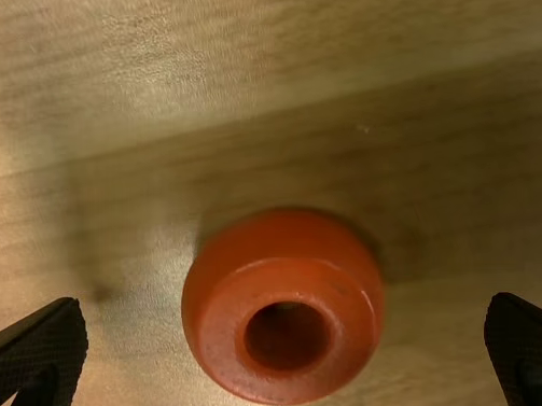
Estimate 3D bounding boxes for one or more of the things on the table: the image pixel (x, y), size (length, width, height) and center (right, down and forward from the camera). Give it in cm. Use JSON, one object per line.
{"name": "orange rubber bead", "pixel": [280, 306], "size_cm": [3.9, 3.8, 1.9], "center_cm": [0.2, 2.1, 9.4]}

